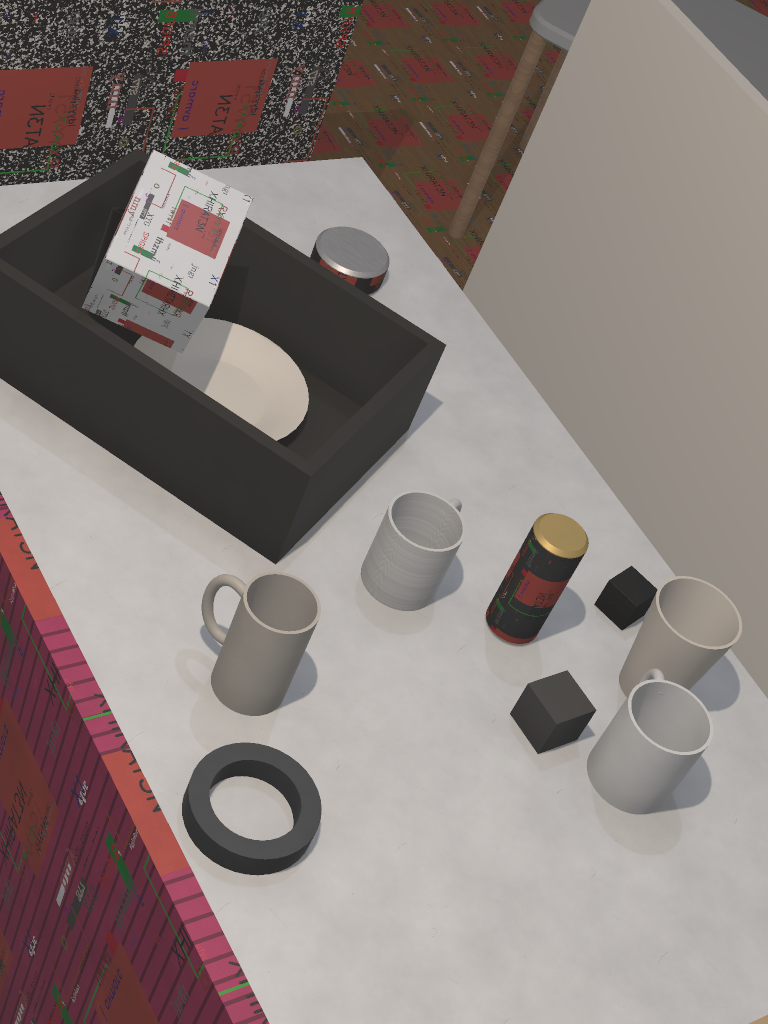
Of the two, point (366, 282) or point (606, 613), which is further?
point (366, 282)

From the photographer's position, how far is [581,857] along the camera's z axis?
1480 mm

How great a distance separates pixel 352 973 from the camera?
4.385 feet

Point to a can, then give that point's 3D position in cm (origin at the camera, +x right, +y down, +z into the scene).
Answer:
(352, 257), at (-3.4, -27.9, 189.6)

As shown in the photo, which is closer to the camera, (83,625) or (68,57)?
(83,625)

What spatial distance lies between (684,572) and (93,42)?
94.3 centimetres

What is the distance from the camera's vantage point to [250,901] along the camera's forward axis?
1352 mm

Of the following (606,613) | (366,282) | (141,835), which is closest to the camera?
(141,835)

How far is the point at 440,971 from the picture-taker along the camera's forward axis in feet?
4.468

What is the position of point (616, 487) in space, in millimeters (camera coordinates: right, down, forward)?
(299, -32, 2227)

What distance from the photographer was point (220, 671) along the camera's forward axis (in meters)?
1.462

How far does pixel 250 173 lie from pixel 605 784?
867 millimetres

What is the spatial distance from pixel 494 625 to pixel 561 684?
0.103m

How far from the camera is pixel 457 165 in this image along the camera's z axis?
3.325 m

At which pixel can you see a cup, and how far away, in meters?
(691, 619), 1.617 meters

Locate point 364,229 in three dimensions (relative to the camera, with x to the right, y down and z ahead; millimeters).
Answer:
(-23, -326, 1998)

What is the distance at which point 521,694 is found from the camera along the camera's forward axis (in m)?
1.545

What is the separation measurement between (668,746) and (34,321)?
0.695 metres

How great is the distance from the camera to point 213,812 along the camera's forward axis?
136.8 cm
